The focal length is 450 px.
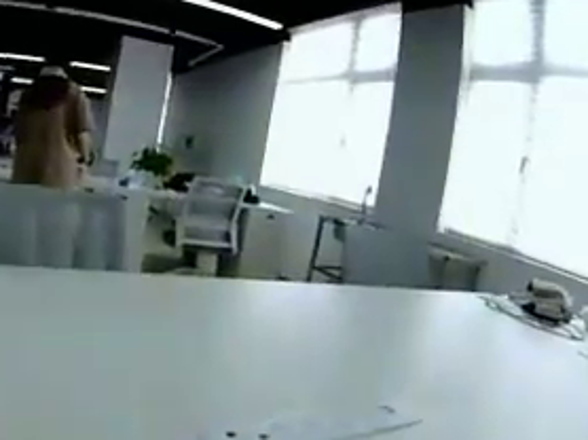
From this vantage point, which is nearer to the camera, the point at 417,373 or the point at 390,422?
the point at 390,422

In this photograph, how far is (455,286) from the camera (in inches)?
97.69

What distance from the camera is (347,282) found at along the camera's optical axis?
1555 mm

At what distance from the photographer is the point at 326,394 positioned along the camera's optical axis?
54.2cm

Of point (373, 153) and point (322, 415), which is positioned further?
point (373, 153)

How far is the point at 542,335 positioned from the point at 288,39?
4267 mm

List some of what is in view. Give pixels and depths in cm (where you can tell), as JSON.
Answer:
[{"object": "thin clear strip", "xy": [314, 430]}, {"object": "white table", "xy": [28, 367], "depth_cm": 41.2}]

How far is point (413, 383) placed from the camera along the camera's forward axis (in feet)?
2.089

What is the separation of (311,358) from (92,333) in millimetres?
326

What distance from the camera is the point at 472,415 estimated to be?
1.842ft

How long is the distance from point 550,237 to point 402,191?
1.212 m

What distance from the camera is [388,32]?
11.714ft

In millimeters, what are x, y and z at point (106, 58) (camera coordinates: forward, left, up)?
(5366, 2381, 2252)

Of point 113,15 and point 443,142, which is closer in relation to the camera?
point 443,142

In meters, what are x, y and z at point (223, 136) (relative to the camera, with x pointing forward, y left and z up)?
(5.523, 0.861, 1.058)

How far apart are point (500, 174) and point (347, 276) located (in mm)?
1692

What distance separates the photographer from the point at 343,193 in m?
3.837

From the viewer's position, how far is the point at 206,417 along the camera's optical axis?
421 millimetres
